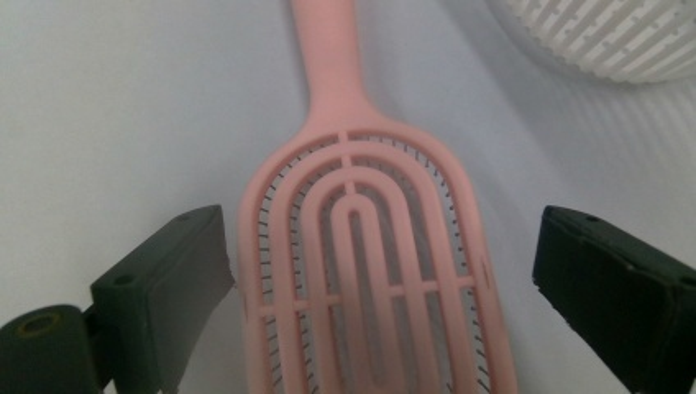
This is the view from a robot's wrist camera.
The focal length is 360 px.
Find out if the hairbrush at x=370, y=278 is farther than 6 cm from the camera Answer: yes
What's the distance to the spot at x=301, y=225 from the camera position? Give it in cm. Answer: 11.3
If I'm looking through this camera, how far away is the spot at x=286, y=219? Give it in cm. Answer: 11.3
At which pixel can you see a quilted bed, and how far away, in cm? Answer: can't see any quilted bed
